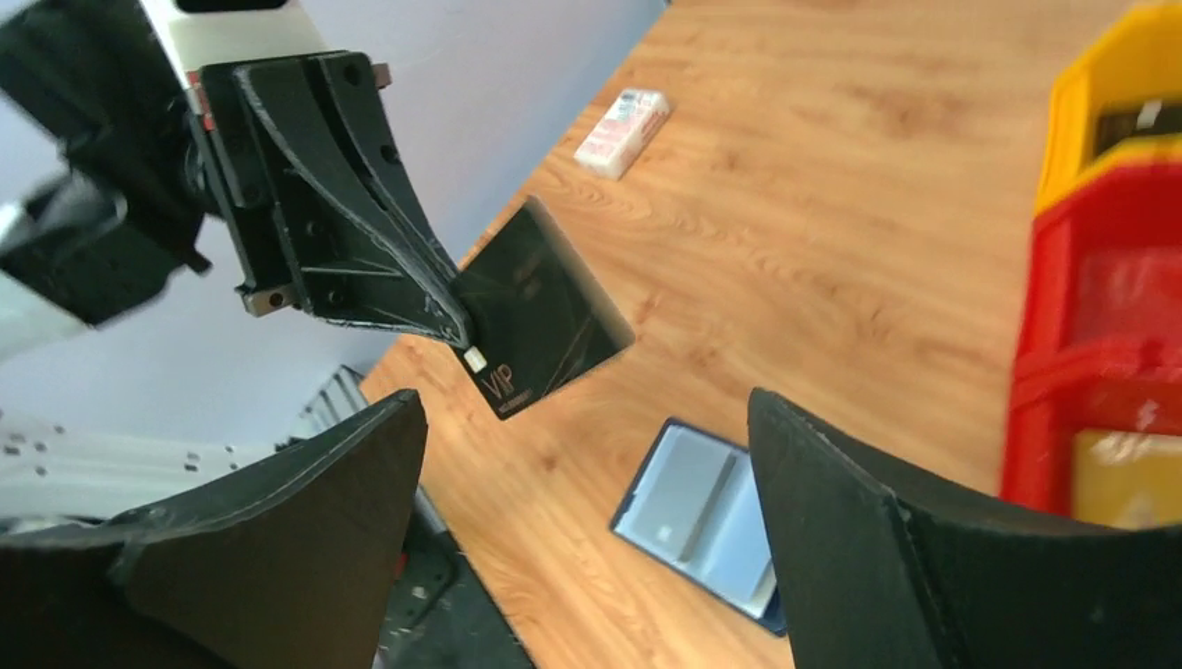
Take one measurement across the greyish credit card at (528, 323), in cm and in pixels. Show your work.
Actual size: about 5.4 cm
Opposite edges: (478, 252), (570, 381)
Size in the image = sqrt((570 - 478)^2 + (381 - 252)^2) = 158 px
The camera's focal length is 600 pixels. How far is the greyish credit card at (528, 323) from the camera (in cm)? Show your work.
Depth = focal length * actual size / size in the image = 600 * 5.4 / 158 = 20.5 cm
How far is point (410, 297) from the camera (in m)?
0.23
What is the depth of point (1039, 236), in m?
0.37
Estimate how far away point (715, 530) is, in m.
0.42
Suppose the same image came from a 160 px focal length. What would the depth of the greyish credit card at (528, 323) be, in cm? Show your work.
Depth = focal length * actual size / size in the image = 160 * 5.4 / 158 = 5.5 cm
